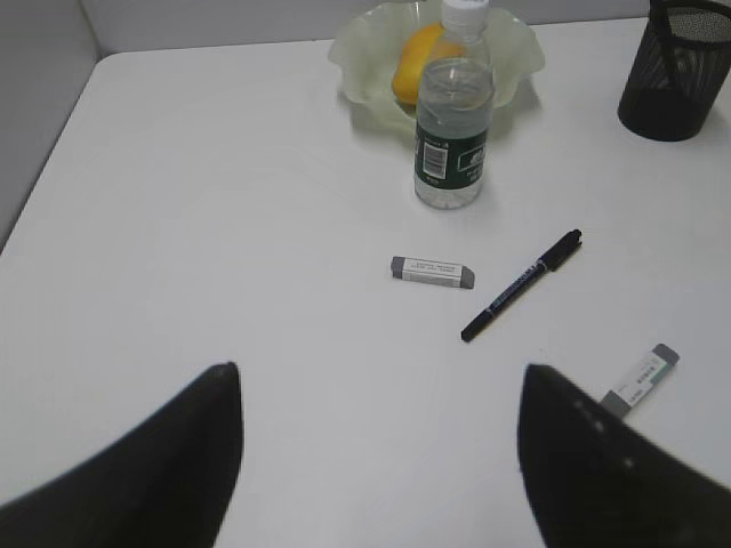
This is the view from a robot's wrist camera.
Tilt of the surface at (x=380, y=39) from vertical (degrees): 31
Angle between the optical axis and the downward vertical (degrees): 39
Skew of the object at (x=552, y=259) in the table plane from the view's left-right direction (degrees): 42
